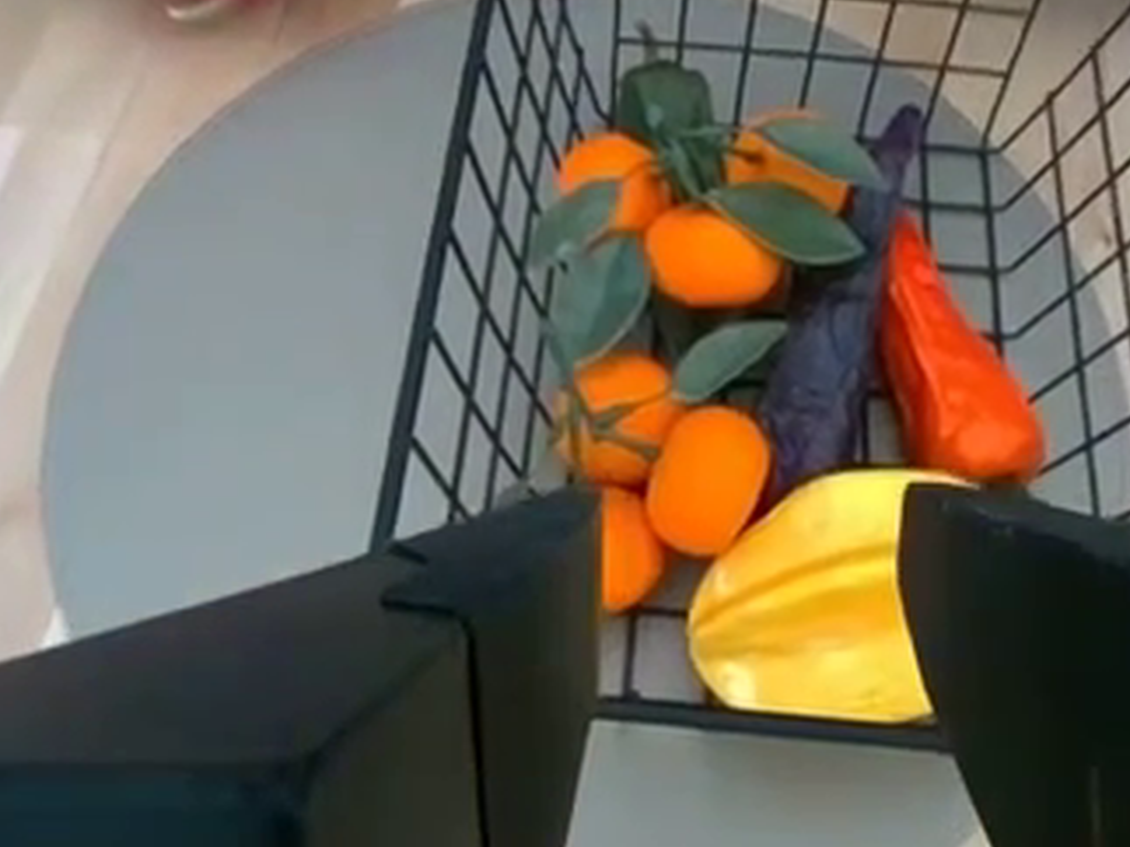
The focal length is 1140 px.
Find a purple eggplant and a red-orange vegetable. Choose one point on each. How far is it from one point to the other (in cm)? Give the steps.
Purple eggplant: at (827, 355), depth ≈ 37.2 cm
Red-orange vegetable: at (960, 397), depth ≈ 36.5 cm
Offset in the image plane ≈ 4.4 cm
Depth offset = 37.2 - 36.5 = 0.7 cm
Total distance = sqrt(offset in the image plane^2 + depth offset^2) = sqrt(4.4^2 + 0.7^2) = 4.5 cm
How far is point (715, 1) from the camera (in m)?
0.53
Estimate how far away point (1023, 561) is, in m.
0.09
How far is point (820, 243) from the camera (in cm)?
35.7
